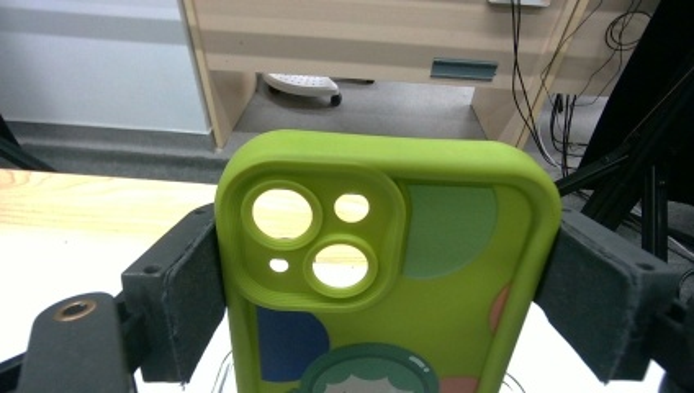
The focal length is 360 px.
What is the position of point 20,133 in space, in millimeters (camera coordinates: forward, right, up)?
(1423, -1311, 251)

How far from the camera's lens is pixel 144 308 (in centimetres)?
6.1

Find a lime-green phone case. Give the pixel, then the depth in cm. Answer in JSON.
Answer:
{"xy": [442, 318], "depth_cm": 8.7}

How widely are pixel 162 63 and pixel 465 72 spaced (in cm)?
103.7

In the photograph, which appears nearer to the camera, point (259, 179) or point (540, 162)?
point (259, 179)

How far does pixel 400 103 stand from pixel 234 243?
183.9 cm

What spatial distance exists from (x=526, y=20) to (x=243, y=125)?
1.165 m

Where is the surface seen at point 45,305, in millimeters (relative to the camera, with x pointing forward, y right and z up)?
(209, -178, -65)

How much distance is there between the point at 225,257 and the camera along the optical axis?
79mm

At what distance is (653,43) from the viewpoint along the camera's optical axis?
0.832m

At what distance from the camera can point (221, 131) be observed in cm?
145.0

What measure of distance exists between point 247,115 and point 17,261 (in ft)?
5.000

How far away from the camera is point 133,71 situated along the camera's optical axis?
124.2 centimetres

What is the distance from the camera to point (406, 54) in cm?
117.4

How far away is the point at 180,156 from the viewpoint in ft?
4.698

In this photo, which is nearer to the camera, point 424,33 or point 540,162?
point 424,33

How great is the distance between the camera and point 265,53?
120.9 centimetres

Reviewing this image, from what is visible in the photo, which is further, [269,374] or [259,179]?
[269,374]
